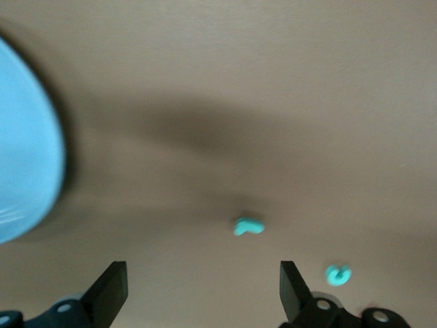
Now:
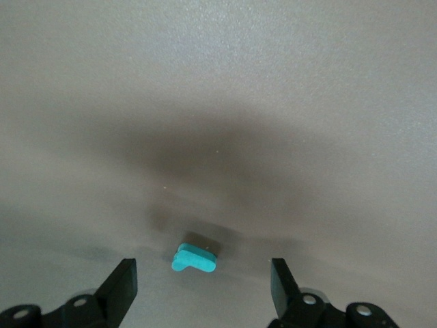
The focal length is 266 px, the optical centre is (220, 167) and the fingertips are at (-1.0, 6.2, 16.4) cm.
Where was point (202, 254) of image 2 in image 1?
[254, 222]
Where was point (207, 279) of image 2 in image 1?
[258, 238]
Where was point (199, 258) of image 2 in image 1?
[252, 225]
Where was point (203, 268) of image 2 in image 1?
[256, 231]
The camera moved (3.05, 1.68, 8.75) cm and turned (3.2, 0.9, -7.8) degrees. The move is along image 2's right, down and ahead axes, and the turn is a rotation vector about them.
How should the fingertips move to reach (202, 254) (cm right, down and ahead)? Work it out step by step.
In image 1: (254, 222)
Lens distortion: small
With the camera's turn undone = (254, 222) rotated by (-3.2, -0.9, 7.8) degrees = (241, 241)
Disparity in x = 241 − 202 = 39 px
Pixels from centre = 241 − 220 = 21 px
Depth = (focal length × move right − pixels from centre × move ahead) / disparity = (266 × 3.05 − 21 × 8.75) / 39 = (811.3 − 183.75) / 39 = 627.55 / 39 = 16.1 cm
Right of the camera = (x − centre x) × depth / focal length = (202 − 220) × 16.1 / 266 = -1.1 cm
Down from the camera = (y − centre y) × depth / focal length = (254 − 167) × 16.1 / 266 = 5.3 cm
Offset = (right, down, depth) − fingertips = (-1.1, 5.3, 16.1) − (-1.0, 6.2, 16.4) = (-0.1, -0.9, -0.3) cm
Between the fingers? yes
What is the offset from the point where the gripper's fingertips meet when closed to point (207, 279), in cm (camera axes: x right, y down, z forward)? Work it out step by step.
In image 1: (258, 238)
Lens distortion: small
With the camera's turn undone = (258, 238) rotated by (-3.2, -0.9, 7.8) degrees = (243, 258)
Disparity in x = 243 − 207 = 36 px
Pixels from centre = 243 − 220 = 23 px
Depth = (focal length × move right − pixels from centre × move ahead) / disparity = (266 × 3.05 − 23 × 8.75) / 36 = (811.3 − 201.25) / 36 = 610.05 / 36 = 16.9 cm
Right of the camera = (x − centre x) × depth / focal length = (207 − 220) × 16.9 / 266 = -0.8 cm
Down from the camera = (y − centre y) × depth / focal length = (279 − 167) × 16.9 / 266 = 7.1 cm
Offset = (right, down, depth) − fingertips = (-0.8, 7.1, 16.9) − (-1.0, 6.2, 16.4) = (0.2, 0.9, 0.5) cm
Between the fingers? maybe
